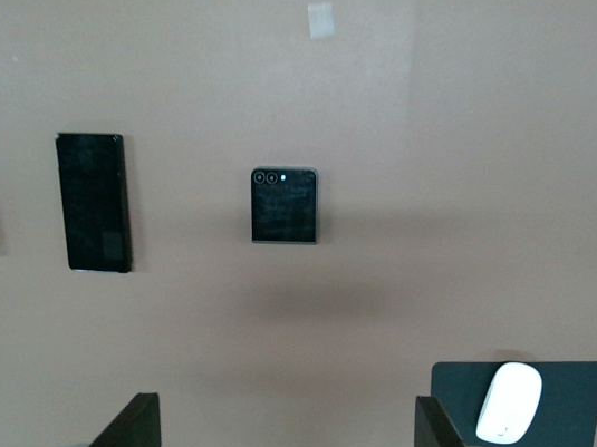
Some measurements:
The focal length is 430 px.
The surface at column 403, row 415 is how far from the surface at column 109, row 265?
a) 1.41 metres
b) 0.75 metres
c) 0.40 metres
c
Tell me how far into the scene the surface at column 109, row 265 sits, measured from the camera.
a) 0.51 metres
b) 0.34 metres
a
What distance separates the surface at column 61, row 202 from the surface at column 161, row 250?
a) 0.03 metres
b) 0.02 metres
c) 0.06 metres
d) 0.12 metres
d
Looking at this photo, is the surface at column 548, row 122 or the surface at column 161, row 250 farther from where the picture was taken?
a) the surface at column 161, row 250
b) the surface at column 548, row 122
a
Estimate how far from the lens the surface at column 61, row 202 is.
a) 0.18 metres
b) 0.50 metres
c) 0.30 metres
b
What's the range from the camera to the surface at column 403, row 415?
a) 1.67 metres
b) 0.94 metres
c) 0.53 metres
c
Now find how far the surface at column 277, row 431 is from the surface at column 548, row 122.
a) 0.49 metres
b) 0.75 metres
a
